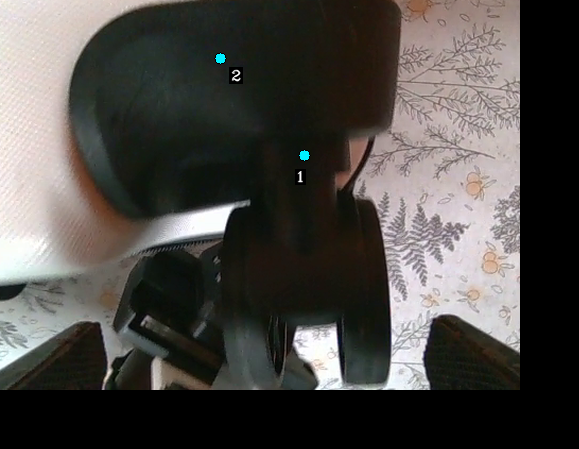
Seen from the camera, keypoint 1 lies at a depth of 9 cm.
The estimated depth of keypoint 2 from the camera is 8 cm.
